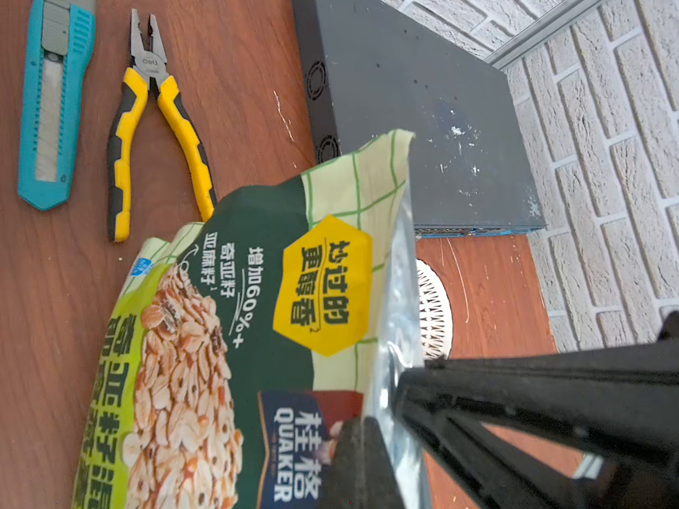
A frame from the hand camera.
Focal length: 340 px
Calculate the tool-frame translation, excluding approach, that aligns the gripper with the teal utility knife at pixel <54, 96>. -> left by 20.9 centimetres and up by 6.3 centimetres
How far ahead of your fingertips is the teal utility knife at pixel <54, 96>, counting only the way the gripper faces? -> 18.4 centimetres
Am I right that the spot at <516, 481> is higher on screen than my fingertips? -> no
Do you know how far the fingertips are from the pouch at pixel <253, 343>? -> 6.1 centimetres
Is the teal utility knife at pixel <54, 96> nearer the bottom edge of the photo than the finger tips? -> no
